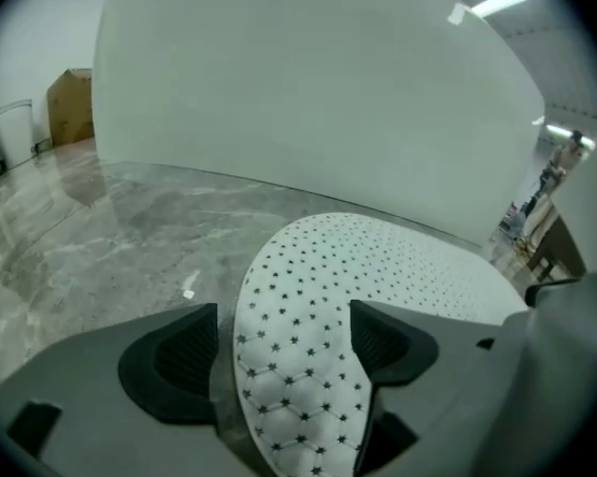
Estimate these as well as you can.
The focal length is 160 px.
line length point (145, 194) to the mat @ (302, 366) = 31 cm.
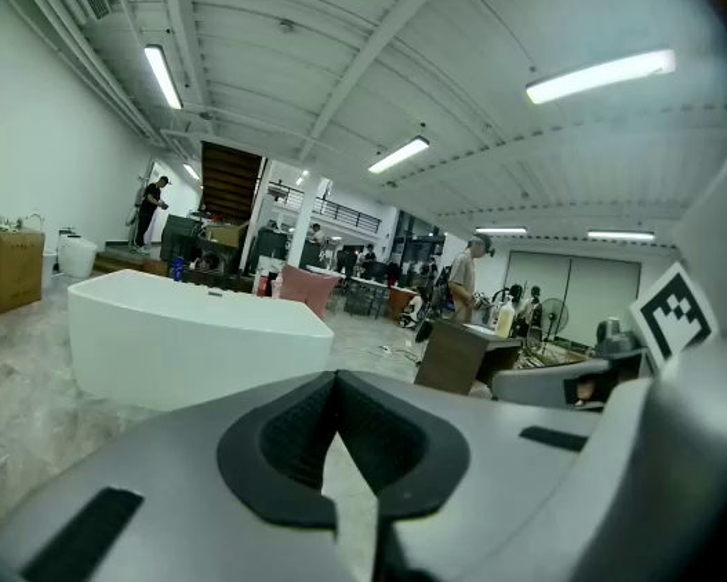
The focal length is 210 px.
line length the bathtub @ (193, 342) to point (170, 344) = 11 cm.
